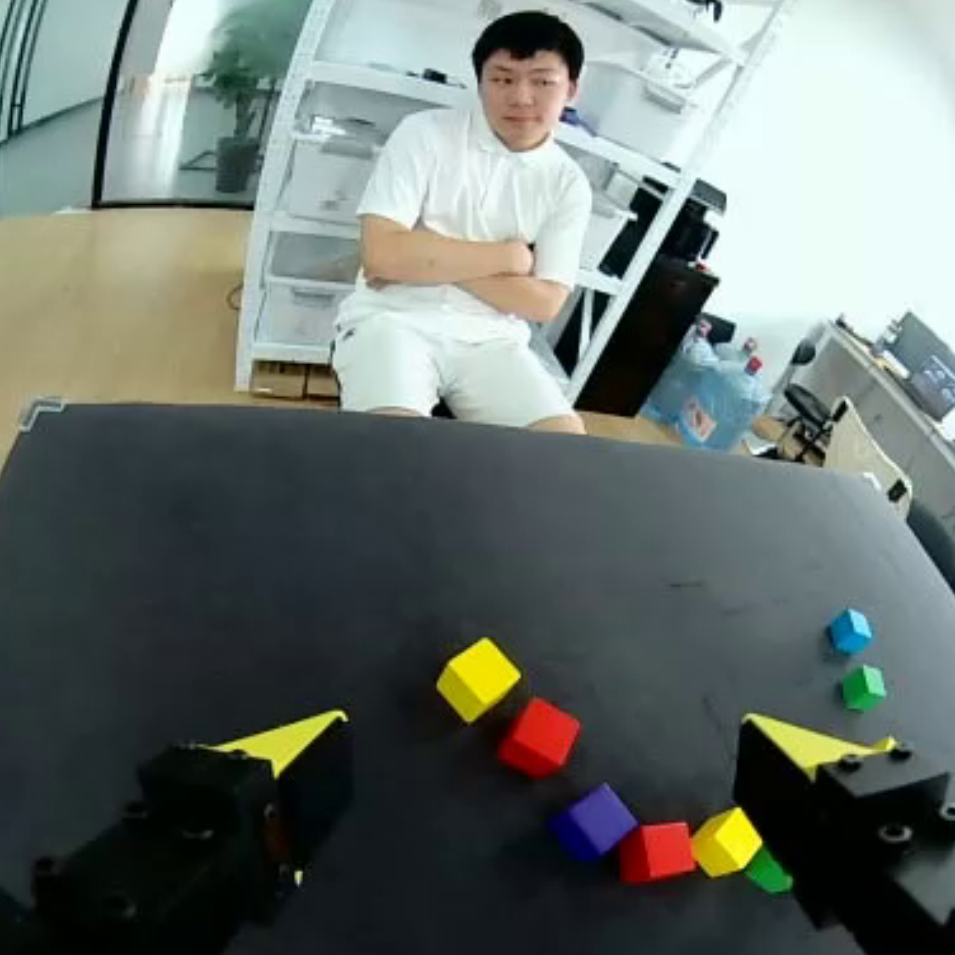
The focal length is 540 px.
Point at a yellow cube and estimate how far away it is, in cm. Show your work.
Position in the image: (481, 674)
Edges: (450, 702), (502, 656)
Size in the image = √((502 - 450)² + (702 - 656)²) = 69 px
Physical size ≈ 3.9 cm
Depth = focal length × physical size / size in the image = 540 × 3.9 / 69 = 30.5 cm
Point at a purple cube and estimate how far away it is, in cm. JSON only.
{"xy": [595, 821], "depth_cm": 24.3}
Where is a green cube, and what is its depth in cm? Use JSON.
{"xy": [864, 681], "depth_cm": 41.1}
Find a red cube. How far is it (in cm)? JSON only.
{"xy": [544, 732], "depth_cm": 26.9}
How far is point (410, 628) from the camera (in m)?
0.31
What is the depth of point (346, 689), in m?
0.27
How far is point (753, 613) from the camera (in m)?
0.45
